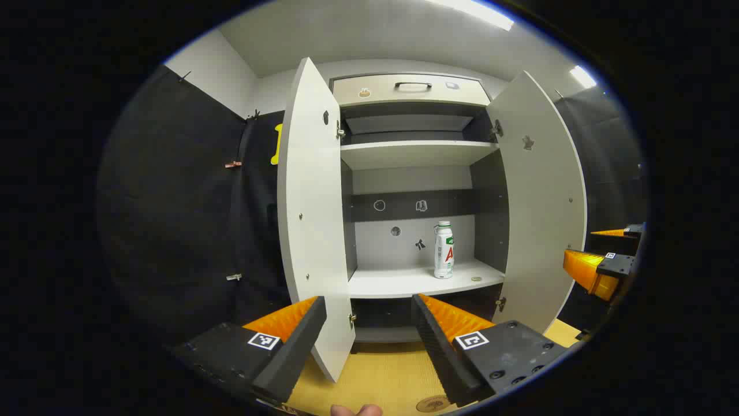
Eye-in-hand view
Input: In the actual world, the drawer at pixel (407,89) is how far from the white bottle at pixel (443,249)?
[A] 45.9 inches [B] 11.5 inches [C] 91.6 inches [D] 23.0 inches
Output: D
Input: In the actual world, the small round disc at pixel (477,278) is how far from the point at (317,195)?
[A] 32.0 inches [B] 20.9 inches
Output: B
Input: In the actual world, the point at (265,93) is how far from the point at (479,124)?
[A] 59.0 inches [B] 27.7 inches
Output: A
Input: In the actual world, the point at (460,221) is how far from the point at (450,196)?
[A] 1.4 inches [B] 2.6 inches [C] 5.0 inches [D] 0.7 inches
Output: C
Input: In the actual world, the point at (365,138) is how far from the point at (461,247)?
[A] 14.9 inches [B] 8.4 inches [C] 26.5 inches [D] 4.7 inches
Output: C
